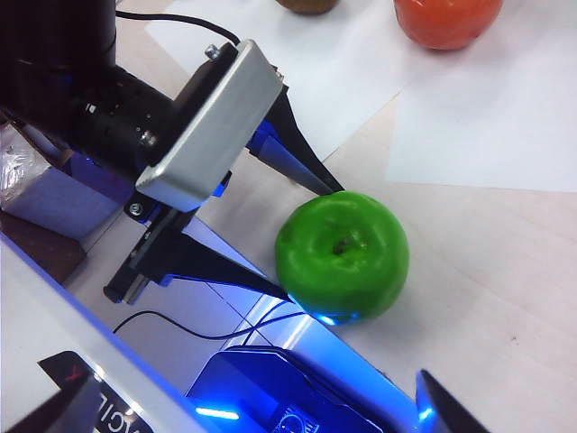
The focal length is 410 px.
The offset in depth of point 253,325 relative to point 444,340 is 866 mm.
From the lens, the orange-red fruit at 446,20 is about 286 mm away.
Between point 354,317 and point 224,69, the lens is nearest to point 224,69.
Measured from the camera, point 403,123 is 316 mm away.
